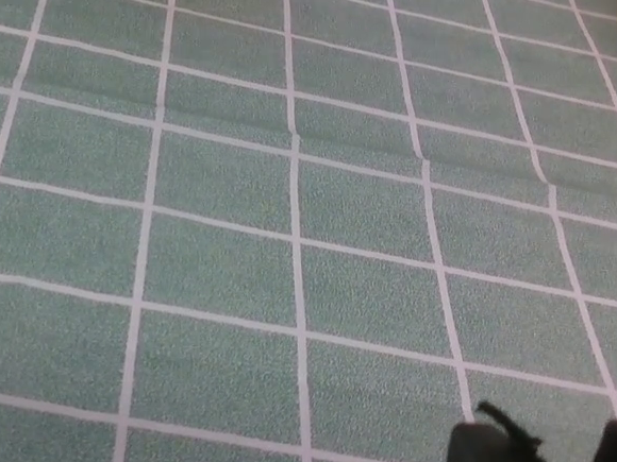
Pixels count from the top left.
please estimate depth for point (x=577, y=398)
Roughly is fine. 30 cm.
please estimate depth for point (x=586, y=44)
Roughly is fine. 47 cm.
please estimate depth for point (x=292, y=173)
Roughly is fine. 33 cm.
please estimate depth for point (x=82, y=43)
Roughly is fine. 34 cm.
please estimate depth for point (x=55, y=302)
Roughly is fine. 25 cm.
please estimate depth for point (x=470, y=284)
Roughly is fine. 32 cm.
